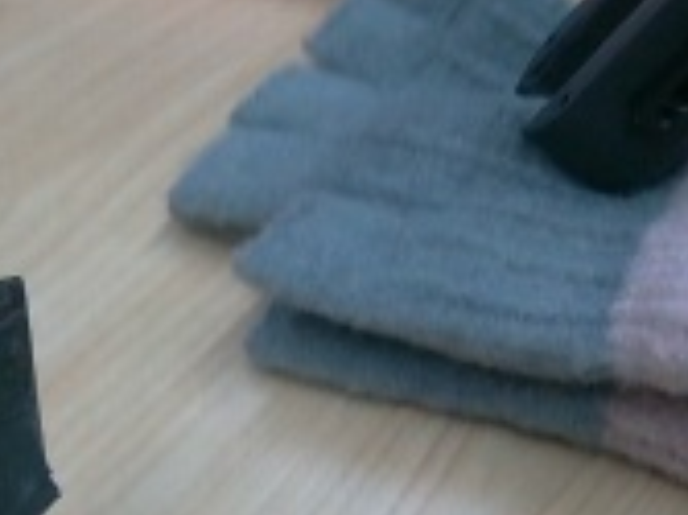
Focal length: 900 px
Is the spot at pixel (648, 84) nearer the camera than the spot at pixel (236, 241), or is it the reverse?
a) the spot at pixel (648, 84)
b) the spot at pixel (236, 241)
=> a
Of the two, the spot at pixel (554, 47) and the spot at pixel (125, 175), which is closest to the camera?
a) the spot at pixel (125, 175)
b) the spot at pixel (554, 47)
=> b
How much distance separates the camera from the spot at pixel (488, 142)?
a) 17.4cm
b) 27.7cm
=> a
Depth of the spot at pixel (356, 319) from the viewer?
a) 8.9cm
b) 15.4cm
=> b
